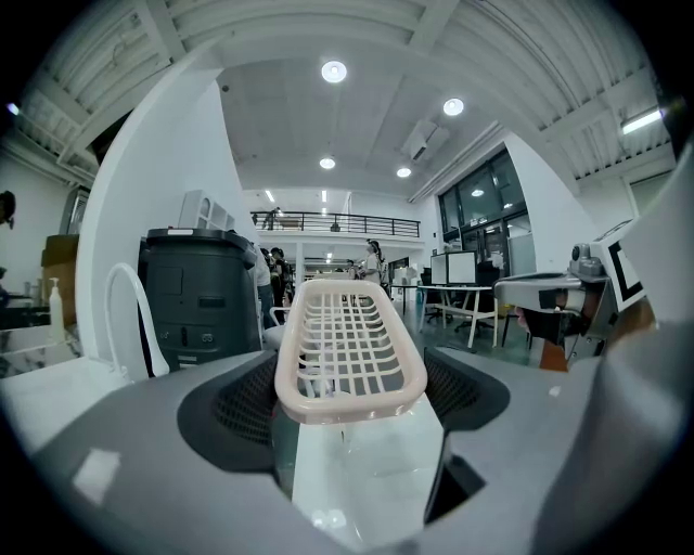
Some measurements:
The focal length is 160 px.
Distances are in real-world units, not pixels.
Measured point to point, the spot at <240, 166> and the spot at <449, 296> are 7.41 m apart.
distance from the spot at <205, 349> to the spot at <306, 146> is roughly 6.01 m
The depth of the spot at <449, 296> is 2.26 m.
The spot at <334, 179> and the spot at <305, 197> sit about 1.37 m from each other.
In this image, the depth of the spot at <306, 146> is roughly 4.44 m.
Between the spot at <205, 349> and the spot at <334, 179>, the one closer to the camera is the spot at <205, 349>.
